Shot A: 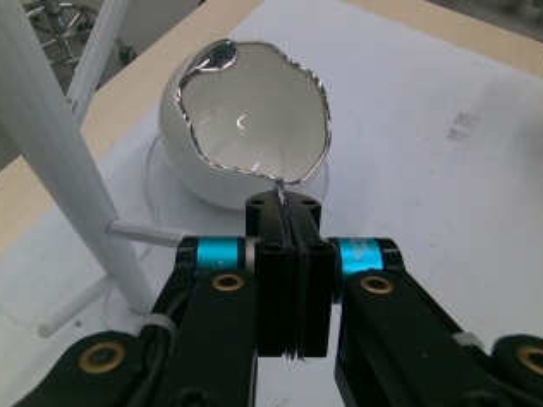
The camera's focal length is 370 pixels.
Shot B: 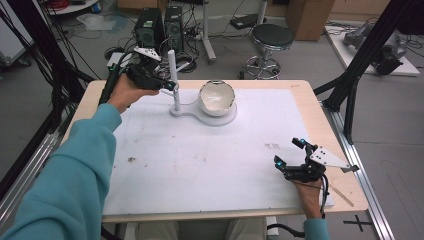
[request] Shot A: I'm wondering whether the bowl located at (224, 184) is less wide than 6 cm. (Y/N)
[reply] N.
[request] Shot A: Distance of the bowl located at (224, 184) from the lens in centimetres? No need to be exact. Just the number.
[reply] 26
